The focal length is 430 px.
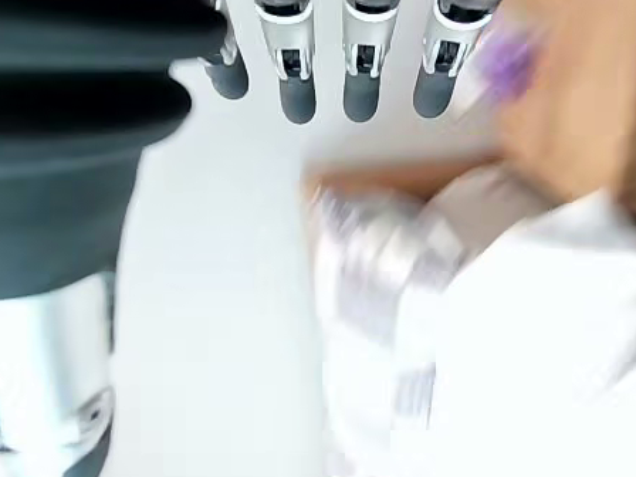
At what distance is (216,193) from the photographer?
0.76 m

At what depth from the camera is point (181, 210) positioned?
760mm

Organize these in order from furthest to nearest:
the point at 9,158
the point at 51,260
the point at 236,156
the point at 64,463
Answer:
the point at 236,156 → the point at 64,463 → the point at 51,260 → the point at 9,158

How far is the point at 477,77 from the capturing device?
61.6 cm

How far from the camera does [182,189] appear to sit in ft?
2.46

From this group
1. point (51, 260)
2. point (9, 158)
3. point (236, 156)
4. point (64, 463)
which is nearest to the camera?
point (9, 158)

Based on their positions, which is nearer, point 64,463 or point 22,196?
point 22,196

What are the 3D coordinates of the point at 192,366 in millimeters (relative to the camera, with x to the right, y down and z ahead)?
(-244, 249, 856)

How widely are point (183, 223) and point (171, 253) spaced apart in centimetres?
6.1

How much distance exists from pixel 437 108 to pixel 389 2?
0.183ft

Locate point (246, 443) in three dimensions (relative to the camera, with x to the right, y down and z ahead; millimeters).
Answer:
(-149, 427, 921)

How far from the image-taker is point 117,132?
8.8cm

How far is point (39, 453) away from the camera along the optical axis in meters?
0.16

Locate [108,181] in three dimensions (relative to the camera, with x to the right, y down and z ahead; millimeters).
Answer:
(-51, -14, 107)

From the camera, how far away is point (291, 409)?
0.90 metres

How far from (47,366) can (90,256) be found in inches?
1.67

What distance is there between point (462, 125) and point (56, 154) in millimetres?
771

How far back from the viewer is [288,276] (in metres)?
0.81

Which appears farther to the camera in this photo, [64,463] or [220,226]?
[220,226]

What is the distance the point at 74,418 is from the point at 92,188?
9.5 centimetres

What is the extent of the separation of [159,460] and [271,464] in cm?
23.0

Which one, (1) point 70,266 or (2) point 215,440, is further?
(2) point 215,440

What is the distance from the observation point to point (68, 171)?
96mm
